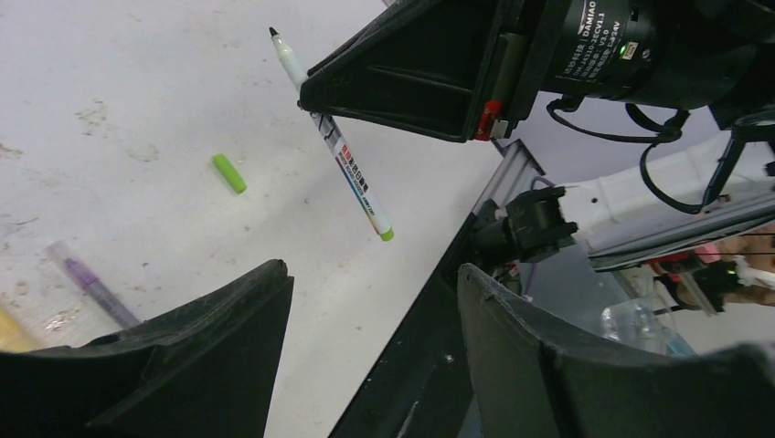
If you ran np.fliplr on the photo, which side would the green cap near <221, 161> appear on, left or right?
right
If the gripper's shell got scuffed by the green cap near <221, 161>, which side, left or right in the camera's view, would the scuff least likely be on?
right
